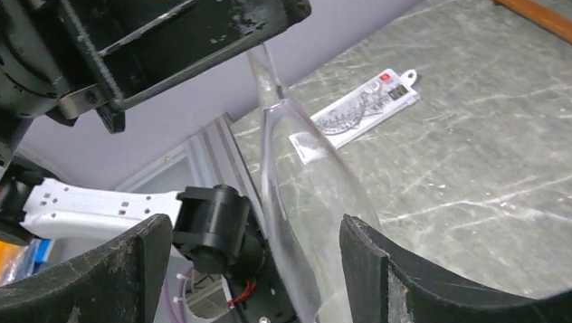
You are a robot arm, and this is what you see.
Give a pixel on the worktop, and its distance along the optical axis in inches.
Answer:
x=514, y=168, 17.8 in
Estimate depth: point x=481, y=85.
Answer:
around 20.9 in
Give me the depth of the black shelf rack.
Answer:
not in this picture
